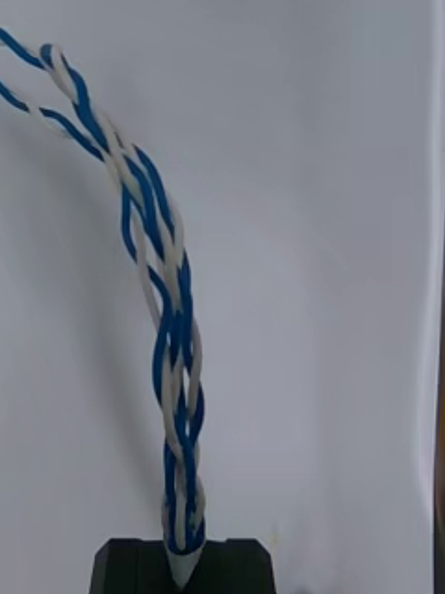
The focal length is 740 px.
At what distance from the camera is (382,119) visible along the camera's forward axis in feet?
0.414

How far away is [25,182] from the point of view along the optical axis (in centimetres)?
12.7

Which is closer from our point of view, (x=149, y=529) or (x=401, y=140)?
(x=401, y=140)

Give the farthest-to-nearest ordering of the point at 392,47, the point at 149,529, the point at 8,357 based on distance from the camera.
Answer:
the point at 149,529, the point at 8,357, the point at 392,47

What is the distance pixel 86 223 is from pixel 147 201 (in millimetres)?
12

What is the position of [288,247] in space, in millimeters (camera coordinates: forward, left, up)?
(136, -12, 9)

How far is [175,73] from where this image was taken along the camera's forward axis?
0.120m

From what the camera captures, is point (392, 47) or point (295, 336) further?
point (295, 336)

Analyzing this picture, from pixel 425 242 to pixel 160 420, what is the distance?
0.205 ft

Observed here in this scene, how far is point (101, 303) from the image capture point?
0.455 feet

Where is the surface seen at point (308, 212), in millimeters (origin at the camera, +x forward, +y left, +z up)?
(133, -16, 16)

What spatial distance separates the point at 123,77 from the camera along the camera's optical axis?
0.120 meters

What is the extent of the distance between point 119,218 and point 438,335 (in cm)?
6.6

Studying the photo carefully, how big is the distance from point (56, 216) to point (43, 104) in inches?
0.80

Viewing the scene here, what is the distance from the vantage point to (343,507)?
16.4 centimetres

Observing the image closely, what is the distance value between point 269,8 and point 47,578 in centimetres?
12.9

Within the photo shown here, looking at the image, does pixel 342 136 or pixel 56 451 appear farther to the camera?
pixel 56 451

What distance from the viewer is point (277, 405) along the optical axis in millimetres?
152

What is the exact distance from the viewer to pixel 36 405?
0.485 ft

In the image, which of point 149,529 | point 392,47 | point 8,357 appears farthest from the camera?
point 149,529

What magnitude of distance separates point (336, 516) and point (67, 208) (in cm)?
8.9

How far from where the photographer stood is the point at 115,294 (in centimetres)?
13.8

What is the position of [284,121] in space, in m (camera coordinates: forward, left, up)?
(0.125, -0.011, 0.030)
